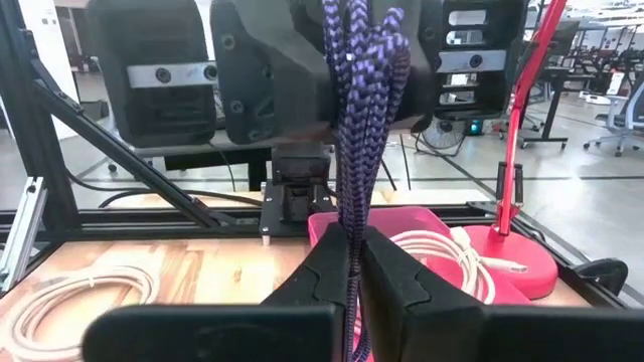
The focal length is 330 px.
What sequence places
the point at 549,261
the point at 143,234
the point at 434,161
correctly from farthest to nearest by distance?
the point at 434,161, the point at 143,234, the point at 549,261

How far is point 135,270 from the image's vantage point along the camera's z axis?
0.404 meters

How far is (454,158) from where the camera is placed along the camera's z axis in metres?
3.718

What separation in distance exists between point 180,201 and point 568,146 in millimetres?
5238

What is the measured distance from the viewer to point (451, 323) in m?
0.043

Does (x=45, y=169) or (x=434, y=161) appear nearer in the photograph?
(x=45, y=169)

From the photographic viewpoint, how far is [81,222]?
1.649 feet

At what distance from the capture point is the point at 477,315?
3.7 centimetres

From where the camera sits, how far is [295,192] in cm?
52.1

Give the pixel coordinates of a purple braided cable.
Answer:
(358, 111)

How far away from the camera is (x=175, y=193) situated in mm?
487

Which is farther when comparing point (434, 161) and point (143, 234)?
point (434, 161)

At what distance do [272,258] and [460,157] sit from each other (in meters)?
3.709

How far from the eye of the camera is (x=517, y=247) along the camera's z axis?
472 millimetres

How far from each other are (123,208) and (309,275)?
0.592 meters

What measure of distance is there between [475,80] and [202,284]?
385 millimetres

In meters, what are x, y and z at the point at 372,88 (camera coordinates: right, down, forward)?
(0.012, -0.022, 0.076)

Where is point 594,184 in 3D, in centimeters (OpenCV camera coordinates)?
(264.3, -0.3, 316.5)
